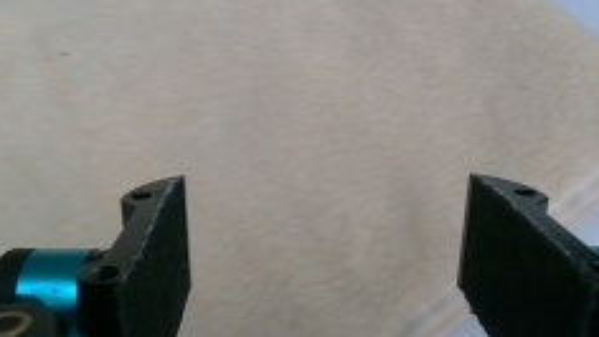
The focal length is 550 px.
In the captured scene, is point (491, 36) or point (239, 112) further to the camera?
point (491, 36)

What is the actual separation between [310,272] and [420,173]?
48 millimetres

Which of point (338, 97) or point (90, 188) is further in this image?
point (338, 97)

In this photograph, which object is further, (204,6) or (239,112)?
(204,6)

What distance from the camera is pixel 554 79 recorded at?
0.651ft

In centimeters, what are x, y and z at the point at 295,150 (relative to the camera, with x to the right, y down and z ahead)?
(-0.2, -0.5, 17.7)

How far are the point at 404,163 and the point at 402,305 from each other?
0.046m

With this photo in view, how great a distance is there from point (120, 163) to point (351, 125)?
0.075 m

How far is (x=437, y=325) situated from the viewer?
0.152 m

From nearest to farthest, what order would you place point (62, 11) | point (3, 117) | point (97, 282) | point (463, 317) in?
point (97, 282), point (463, 317), point (3, 117), point (62, 11)

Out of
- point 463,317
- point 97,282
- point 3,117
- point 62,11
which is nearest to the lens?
point 97,282

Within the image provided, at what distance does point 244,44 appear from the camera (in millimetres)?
198

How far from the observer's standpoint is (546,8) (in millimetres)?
215

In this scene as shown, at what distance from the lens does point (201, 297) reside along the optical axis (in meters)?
0.151

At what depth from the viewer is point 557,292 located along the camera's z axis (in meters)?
0.078

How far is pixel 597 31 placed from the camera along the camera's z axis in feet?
0.692

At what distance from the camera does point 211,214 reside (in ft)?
0.540

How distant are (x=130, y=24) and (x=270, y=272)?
10.7cm

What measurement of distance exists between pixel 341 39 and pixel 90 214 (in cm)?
10.6

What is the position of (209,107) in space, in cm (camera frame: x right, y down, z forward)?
(-3.0, -2.0, 18.4)

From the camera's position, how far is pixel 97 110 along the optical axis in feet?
0.593

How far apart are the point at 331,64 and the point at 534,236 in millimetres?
123

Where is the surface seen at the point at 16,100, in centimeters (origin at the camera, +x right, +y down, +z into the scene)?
(-9.5, -2.3, 18.1)
